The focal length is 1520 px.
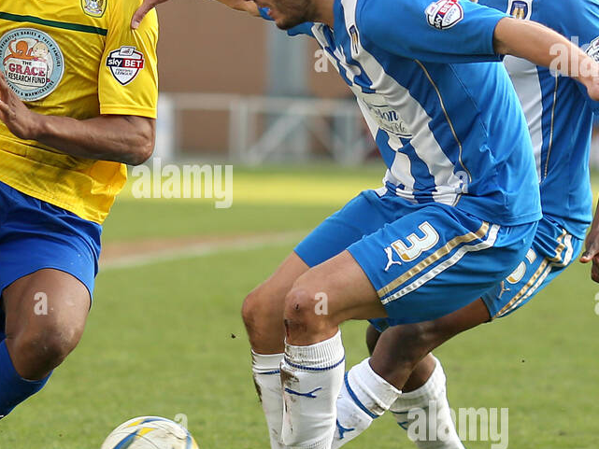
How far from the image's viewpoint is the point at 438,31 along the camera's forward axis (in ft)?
13.6

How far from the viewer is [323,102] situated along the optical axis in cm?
3179

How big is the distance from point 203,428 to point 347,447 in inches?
23.7

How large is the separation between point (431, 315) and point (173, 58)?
31646 mm

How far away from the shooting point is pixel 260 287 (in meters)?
4.82

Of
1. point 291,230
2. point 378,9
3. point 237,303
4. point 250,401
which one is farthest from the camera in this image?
point 291,230

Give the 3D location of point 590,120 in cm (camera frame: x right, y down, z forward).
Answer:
(93, -33, 498)

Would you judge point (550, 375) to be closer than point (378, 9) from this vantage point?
No

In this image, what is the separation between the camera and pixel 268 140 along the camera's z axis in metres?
32.0

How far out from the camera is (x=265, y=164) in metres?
31.0

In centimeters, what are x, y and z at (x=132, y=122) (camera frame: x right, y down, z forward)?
(-51, -31, 466)

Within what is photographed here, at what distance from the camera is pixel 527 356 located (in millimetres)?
8669

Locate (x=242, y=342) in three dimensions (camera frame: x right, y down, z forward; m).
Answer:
(-0.33, 0.68, 8.81)

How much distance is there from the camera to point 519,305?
4959mm

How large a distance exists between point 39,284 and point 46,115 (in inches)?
20.3

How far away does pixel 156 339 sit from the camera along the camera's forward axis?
878 centimetres

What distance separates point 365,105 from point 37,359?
4.13ft

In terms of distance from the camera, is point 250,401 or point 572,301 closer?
point 250,401

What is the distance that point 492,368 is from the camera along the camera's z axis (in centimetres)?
820

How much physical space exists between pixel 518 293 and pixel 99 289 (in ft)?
21.3

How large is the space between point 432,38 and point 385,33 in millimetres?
152

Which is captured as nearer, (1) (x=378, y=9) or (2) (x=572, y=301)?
(1) (x=378, y=9)

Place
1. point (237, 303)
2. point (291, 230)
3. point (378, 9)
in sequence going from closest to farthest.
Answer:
point (378, 9) → point (237, 303) → point (291, 230)
